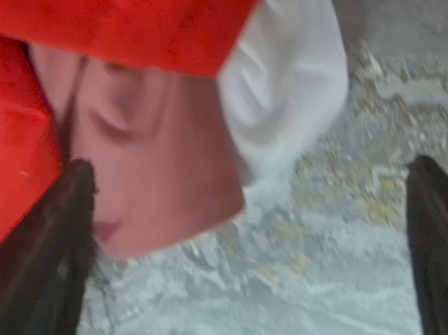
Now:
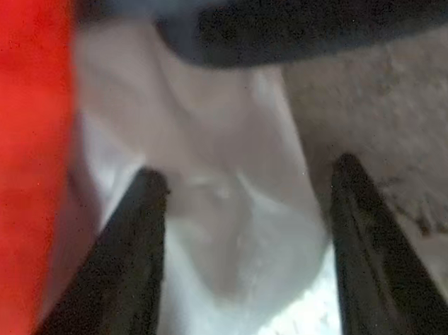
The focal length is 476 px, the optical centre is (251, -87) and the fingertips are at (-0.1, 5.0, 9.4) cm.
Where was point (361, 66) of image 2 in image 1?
out of view
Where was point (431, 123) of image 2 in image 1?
[409, 17]
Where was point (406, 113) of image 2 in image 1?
[396, 13]
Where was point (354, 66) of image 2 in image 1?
out of view
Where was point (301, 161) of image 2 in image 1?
[338, 36]
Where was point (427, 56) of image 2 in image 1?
out of view
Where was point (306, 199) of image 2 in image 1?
[338, 58]
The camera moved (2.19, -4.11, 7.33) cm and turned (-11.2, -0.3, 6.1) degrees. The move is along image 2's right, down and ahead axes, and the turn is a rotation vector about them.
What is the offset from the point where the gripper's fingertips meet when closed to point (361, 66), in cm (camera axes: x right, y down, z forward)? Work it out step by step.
In image 1: out of view, so can't triangulate
Depth ≈ 9.4 cm
Right of the camera ≈ 2.2 cm
Down from the camera ≈ 2.8 cm
From the fingertips = (right, down, depth) − fingertips = (2.2, 2.8, 9.4) − (-0.1, 5.0, 9.4) = (2.3, -2.2, 0.0) cm
Between the fingers? no
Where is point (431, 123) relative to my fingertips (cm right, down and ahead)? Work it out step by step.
In image 1: (409, 17)
Lens distortion: small
Without the rotation = (409, 17) rotated by (11.2, 0.3, -6.1) degrees = (414, -94)
Parallax in y = -94 − 123 = -217 px
Pixels from centre = -94 − (-87) = -7 px
Depth = (focal length × move down − pixels from centre × move ahead) ÷ parallax = (476 × (-4.11) − (-7) × 7.33) ÷ (-217) = (-1956.36 − (-51.31)) ÷ (-217) = -1905.05 ÷ (-217) = 8.8 cm
Right of the camera ≈ 3.3 cm
Down from the camera ≈ 3.7 cm
From the fingertips = (right, down, depth) − fingertips = (3.3, 3.7, 8.8) − (-0.1, 5.0, 9.4) = (3.4, -1.3, -0.6) cm
Between the fingers? maybe
